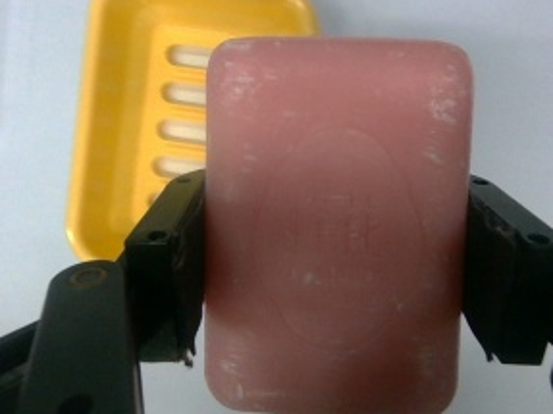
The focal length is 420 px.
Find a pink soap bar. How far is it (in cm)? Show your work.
Position in the image: (340, 114)
Endpoints: (207, 224), (466, 226)
Size in the image = √((466 − 207)² + (226 − 224)²) = 259 px
Actual size ≈ 4.5 cm
Distance = focal length × actual size / size in the image = 420 × 4.5 / 259 = 7.3 cm
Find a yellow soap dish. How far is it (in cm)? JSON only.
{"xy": [170, 10], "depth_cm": 18.5}
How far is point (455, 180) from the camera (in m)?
0.069
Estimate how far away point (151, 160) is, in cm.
19.6
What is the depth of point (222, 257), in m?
0.074
